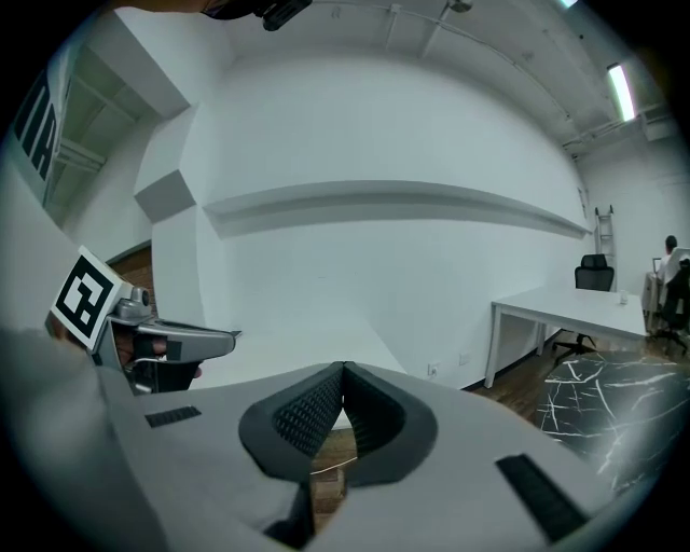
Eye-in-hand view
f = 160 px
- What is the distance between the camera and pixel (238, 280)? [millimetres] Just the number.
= 819
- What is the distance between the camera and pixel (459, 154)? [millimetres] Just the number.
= 724
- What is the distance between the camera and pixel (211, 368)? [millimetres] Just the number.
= 462
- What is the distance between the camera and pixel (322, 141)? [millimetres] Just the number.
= 659
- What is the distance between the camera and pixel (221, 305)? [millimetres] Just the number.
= 779
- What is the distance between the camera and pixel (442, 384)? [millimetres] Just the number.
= 944
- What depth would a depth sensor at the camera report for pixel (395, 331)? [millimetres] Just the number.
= 897
